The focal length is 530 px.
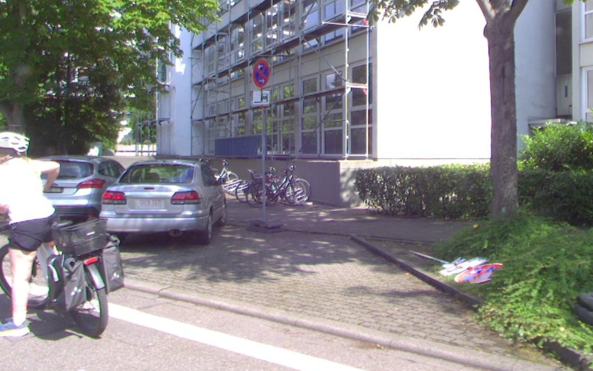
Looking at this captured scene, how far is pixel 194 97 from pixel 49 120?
11480 mm

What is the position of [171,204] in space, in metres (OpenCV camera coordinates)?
(-1.94, 0.28, 8.60)

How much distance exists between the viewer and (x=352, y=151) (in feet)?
55.8

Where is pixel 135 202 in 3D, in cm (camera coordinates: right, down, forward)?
(-249, 24, 859)

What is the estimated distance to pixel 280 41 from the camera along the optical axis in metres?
22.0

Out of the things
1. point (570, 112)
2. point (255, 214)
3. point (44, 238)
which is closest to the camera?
point (44, 238)

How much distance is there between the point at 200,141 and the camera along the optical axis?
31.9 m

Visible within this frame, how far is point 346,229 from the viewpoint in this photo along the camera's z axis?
36.3 ft

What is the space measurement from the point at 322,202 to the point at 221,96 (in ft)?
49.6

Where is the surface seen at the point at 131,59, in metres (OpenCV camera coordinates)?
(-5.03, -3.72, 16.56)

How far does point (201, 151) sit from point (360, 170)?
18.4 metres

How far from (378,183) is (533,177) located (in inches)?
148

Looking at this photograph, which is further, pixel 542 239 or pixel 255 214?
pixel 255 214

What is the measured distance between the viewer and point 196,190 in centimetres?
874

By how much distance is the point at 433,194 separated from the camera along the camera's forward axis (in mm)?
11901

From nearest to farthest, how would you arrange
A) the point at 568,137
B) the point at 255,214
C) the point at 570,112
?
the point at 568,137
the point at 255,214
the point at 570,112

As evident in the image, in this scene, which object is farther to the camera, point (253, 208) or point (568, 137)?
point (253, 208)

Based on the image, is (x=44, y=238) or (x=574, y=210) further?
(x=574, y=210)

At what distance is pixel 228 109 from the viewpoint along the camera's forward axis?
28573 millimetres

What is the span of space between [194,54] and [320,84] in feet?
50.5

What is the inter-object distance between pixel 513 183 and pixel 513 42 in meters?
1.80

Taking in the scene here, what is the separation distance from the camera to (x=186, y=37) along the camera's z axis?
102 ft

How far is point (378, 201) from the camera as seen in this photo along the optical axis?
12.8 m
